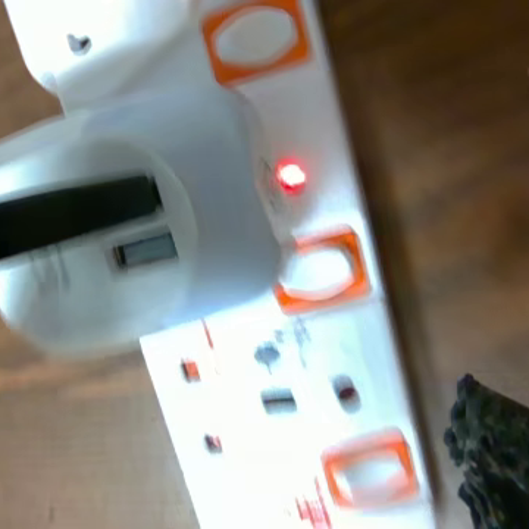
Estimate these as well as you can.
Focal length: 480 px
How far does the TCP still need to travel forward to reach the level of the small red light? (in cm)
3.6 centimetres

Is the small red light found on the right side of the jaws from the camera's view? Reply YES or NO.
YES

